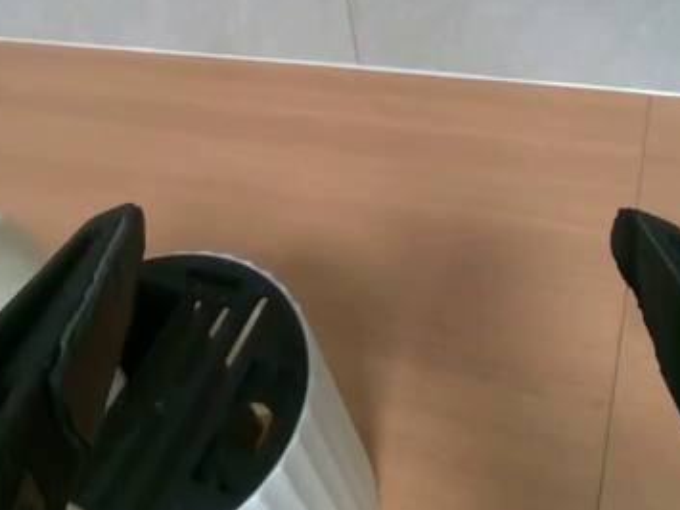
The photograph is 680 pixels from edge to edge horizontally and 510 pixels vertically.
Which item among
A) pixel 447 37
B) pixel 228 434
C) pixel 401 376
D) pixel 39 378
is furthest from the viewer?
pixel 447 37

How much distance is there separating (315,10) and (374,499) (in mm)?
558

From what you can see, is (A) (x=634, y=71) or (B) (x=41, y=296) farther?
(A) (x=634, y=71)

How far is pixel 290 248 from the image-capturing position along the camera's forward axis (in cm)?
61.5

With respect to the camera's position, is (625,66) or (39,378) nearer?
(39,378)

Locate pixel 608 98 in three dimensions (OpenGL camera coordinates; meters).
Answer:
(0.284, 0.166, -0.661)

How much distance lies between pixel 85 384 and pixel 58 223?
2.176 feet

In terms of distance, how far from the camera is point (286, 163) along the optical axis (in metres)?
0.706

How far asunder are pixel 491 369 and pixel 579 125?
307mm

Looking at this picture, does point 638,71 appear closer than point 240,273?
No

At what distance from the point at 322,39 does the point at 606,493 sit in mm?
577

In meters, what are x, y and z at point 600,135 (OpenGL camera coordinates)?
(0.269, 0.124, -0.646)

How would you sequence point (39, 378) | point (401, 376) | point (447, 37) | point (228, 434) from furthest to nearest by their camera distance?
point (447, 37) → point (401, 376) → point (228, 434) → point (39, 378)

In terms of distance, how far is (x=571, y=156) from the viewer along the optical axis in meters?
0.636

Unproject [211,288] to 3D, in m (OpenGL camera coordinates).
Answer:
(-0.064, -0.017, -0.312)

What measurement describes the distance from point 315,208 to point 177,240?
0.476ft

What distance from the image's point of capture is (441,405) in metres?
0.479

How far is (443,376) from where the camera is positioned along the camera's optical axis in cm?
49.5

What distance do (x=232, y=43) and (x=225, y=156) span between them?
18.5cm

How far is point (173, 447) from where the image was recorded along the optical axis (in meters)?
0.259

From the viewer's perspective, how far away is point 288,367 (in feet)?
0.914

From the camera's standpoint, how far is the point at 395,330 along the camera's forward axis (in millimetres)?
530

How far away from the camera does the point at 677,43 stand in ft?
1.993
